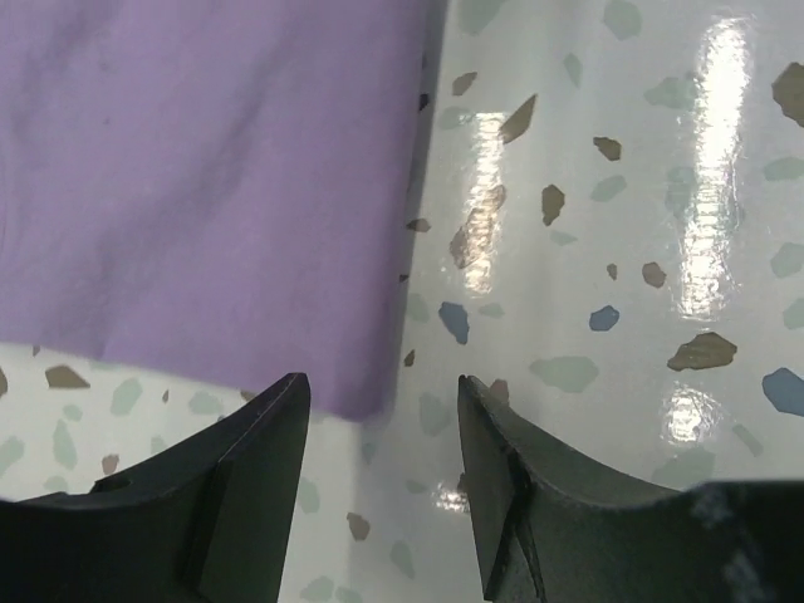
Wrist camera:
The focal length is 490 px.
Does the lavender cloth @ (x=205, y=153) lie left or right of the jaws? Left
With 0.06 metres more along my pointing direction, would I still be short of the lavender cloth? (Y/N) Y
